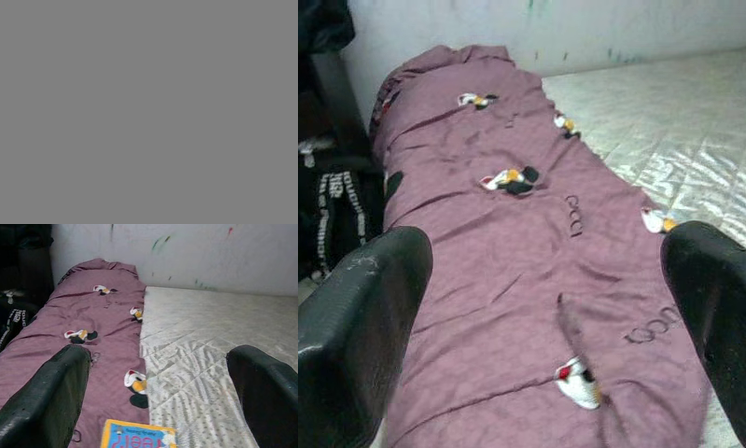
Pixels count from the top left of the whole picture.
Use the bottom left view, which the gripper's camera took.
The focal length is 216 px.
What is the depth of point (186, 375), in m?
0.696
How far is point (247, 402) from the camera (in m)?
0.088
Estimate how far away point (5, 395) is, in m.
0.535
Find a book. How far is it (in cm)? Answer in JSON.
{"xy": [138, 447], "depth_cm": 44.8}
